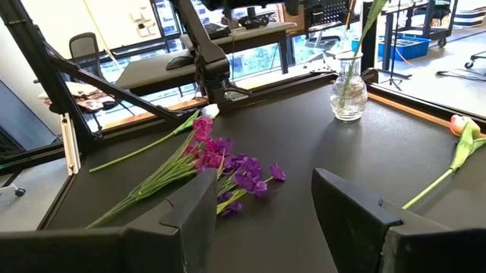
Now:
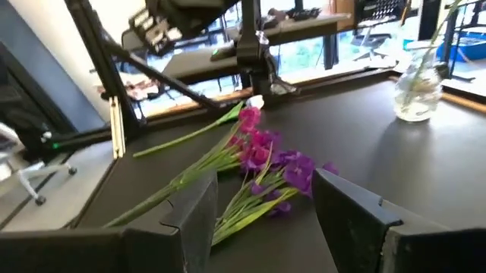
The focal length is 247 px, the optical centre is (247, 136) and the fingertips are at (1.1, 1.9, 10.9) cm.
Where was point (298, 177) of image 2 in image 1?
[246, 179]
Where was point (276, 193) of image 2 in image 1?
[228, 195]
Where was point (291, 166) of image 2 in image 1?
[240, 169]
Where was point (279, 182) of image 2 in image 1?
[230, 185]
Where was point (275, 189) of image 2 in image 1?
[228, 191]
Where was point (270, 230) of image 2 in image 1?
[224, 228]
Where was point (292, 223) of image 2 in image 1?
[246, 221]
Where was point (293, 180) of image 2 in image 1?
[241, 182]
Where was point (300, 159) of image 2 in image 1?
[247, 163]
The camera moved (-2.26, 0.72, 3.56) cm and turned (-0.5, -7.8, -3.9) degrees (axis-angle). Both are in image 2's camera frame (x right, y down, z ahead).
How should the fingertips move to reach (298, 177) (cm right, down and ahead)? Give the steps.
Same point in image 1: (246, 179)
Lens distortion: small
With the camera's turn undone = (246, 179) rotated by (0.5, 7.8, 3.9) degrees = (277, 178)
Parallax in x = 277 - 298 = -21 px
Pixels from centre = 277 - 247 = 30 px
Depth = (focal length * move right - pixels from centre * move ahead) / parallax = (247 * (-2.26) - 30 * 3.56) / (-21) = (-558.22 - 106.8) / (-21) = -665.02 / (-21) = 31.7 cm
Right of the camera = (x - centre x) * depth / focal length = (298 - 247) * 31.7 / 247 = 6.5 cm
Down from the camera = (y - centre y) * depth / focal length = (177 - 136) * 31.7 / 247 = 5.3 cm
From the fingertips = (right, down, depth) - fingertips = (6.5, 5.3, 31.7) - (1.1, 1.9, 10.9) = (5.4, 3.4, 20.8) cm
Would closing now pinch that exact spot? no
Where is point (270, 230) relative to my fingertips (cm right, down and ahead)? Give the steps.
Same point in image 1: (224, 228)
Lens distortion: small, but the shift is too small to rely on once the turn is undone
Depth ~ 29.4 cm
Right of the camera = (x - centre x) * depth / focal length = (270 - 247) * 29.4 / 247 = 2.7 cm
Down from the camera = (y - centre y) * depth / focal length = (230 - 136) * 29.4 / 247 = 11.2 cm
From the fingertips = (right, down, depth) - fingertips = (2.7, 11.2, 29.4) - (1.1, 1.9, 10.9) = (1.6, 9.3, 18.5) cm
Would closing now pinch that exact spot? no
